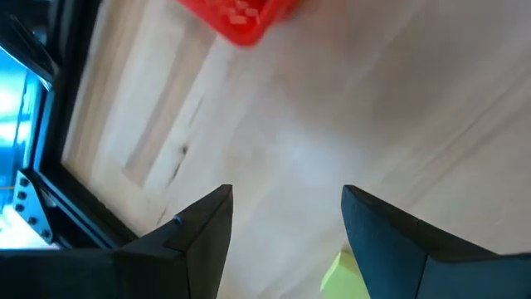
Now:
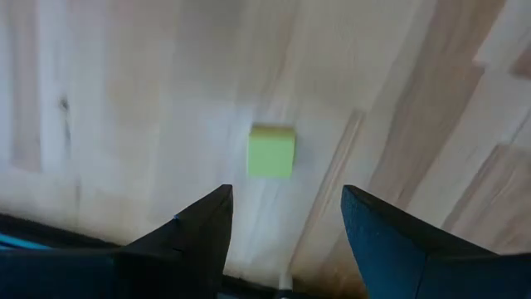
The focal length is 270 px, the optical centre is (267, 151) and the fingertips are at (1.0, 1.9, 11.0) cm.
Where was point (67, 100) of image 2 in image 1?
[188, 148]
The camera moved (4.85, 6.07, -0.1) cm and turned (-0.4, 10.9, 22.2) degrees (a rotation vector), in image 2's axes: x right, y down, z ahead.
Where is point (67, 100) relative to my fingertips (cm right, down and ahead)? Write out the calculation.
Same point in image 1: (188, 148)
Lens distortion: small
With the camera's turn undone = (188, 148) rotated by (0.4, -10.9, -22.2) degrees = (134, 189)
Parallax in y = 189 - 100 = 89 px
Pixels from centre = 189 - 151 = 38 px
Depth = (focal length * move down - pixels from centre * move ahead) / parallax = (270 * 6.07 - 38 * (-0.1)) / 89 = (1638.9 - (-3.8)) / 89 = 1642.7 / 89 = 18.5 cm
Right of the camera ~ -13.9 cm
Down from the camera ~ -3.5 cm
Offset = (right, down, depth) - fingertips = (-13.9, -3.5, 18.5) - (1.0, 1.9, 11.0) = (-14.9, -5.4, 7.5) cm
Would the fingertips close on that exact spot? no
